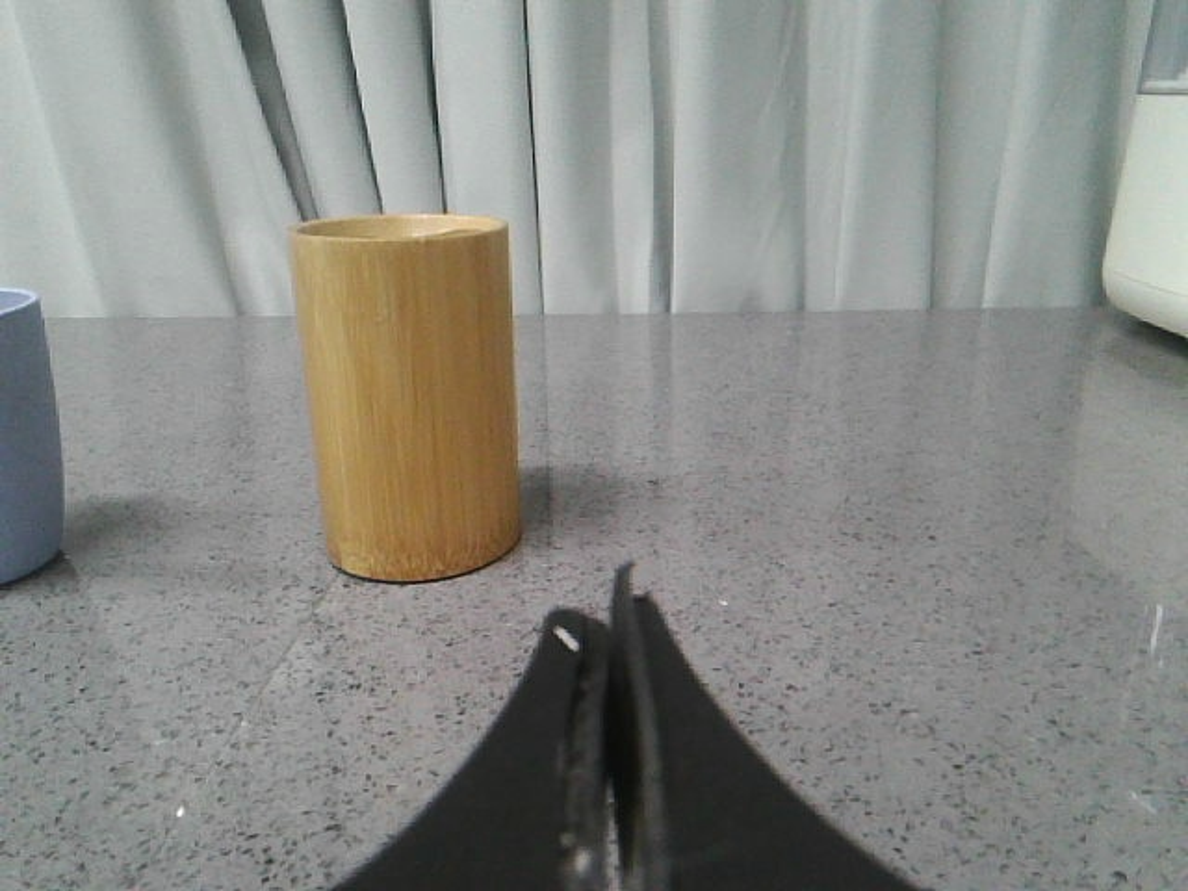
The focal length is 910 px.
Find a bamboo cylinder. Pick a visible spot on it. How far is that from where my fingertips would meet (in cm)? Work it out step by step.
Where the fingertips would meet: at (611, 674), depth ≈ 11.7 cm
Bamboo cylinder: at (401, 296), depth ≈ 31.4 cm
Ahead = object depth - fingertip depth = 31.4 - 11.7 = 19.7 cm
Right of the fingertips ≈ -6.7 cm
Down from the fingertips ≈ -7.6 cm
Straight-line distance = sqrt(ahead^2 + right^2 + down^2) = sqrt(19.7^2 + (-6.7)^2 + (-7.6)^2) = 22.2 cm
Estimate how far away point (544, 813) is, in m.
0.070
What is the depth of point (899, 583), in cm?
34.0
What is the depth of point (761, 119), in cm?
71.5
